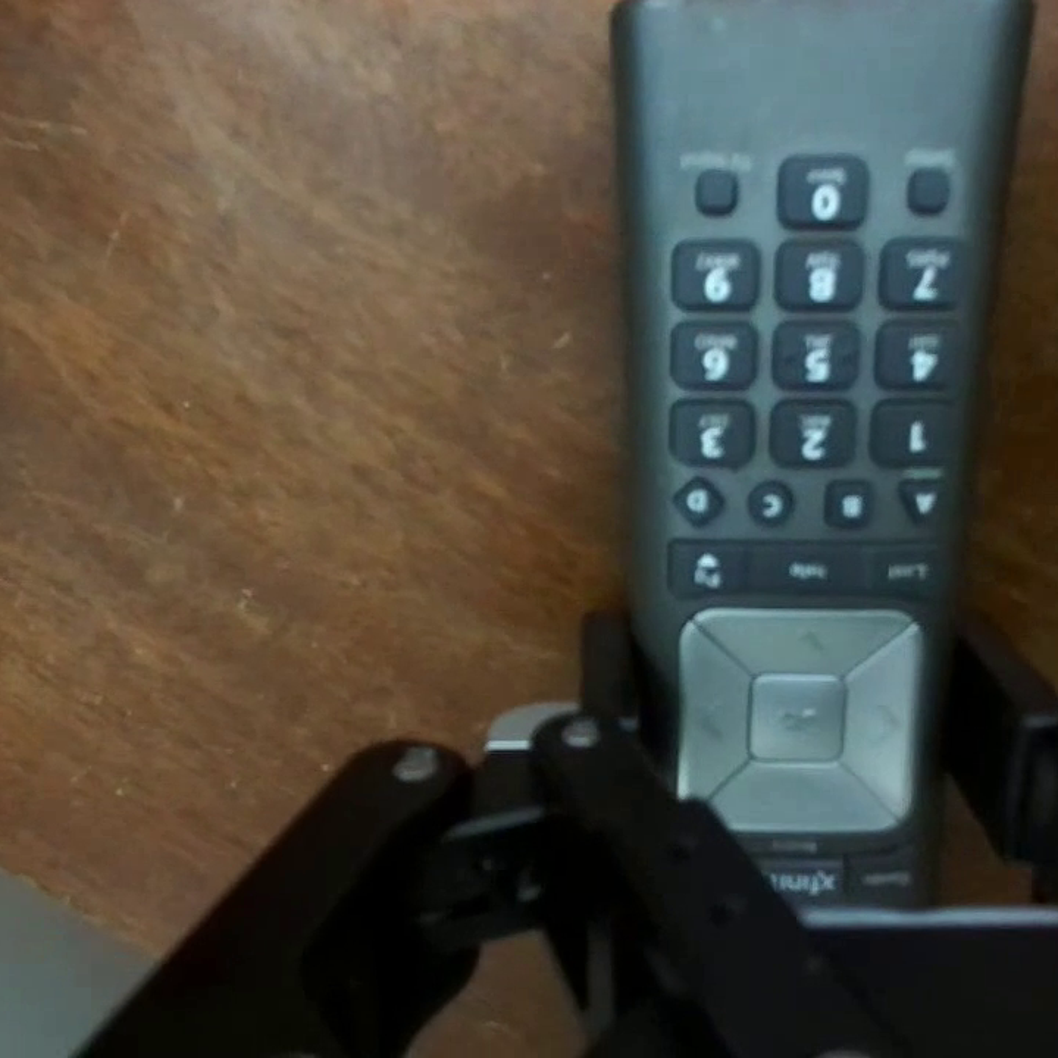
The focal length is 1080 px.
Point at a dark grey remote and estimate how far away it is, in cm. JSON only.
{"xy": [816, 112], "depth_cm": 12.9}
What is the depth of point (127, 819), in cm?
19.0
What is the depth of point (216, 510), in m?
0.174
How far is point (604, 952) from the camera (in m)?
0.103
